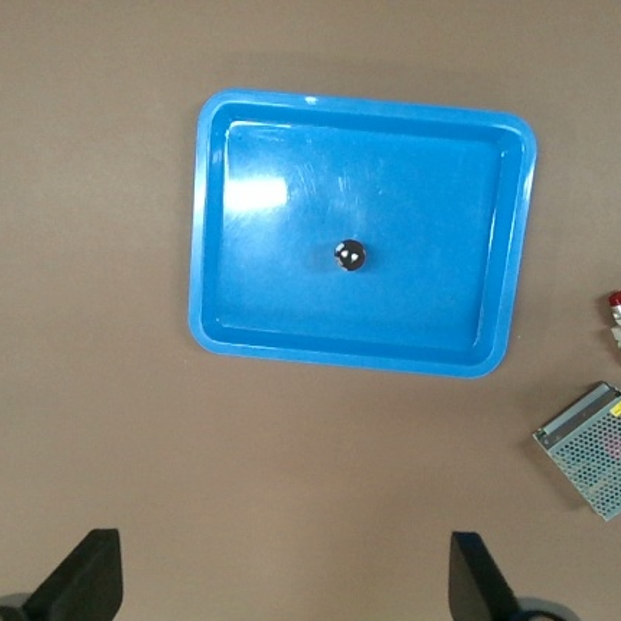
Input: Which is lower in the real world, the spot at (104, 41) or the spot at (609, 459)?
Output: the spot at (104, 41)
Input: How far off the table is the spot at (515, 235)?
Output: about 2.8 centimeters
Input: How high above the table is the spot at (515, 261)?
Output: about 2.9 centimeters
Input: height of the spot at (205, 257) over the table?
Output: about 2.1 centimeters
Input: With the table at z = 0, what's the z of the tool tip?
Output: about 45.3 centimeters
